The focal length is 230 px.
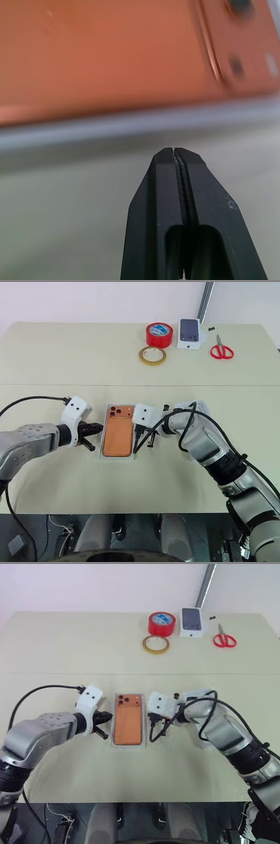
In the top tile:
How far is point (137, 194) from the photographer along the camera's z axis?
0.227 ft

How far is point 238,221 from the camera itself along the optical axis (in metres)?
0.059

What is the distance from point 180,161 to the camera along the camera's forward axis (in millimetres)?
79

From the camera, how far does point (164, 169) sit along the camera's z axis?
0.243ft

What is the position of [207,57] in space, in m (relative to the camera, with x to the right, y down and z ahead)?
(0.035, -0.042, 0.116)

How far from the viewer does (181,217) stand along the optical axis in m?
0.060

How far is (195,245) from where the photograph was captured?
0.061 meters

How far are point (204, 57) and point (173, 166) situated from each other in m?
0.068

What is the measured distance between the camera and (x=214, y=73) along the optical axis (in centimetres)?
11.6

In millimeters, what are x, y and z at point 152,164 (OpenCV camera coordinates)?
(4, 8, 78)

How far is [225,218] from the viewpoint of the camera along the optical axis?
2.34 inches

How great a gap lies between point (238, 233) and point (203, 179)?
0.019 m

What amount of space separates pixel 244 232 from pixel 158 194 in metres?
0.024

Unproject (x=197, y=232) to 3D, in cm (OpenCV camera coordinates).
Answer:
(1.5, 2.4, 5.9)

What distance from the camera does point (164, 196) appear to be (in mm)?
65
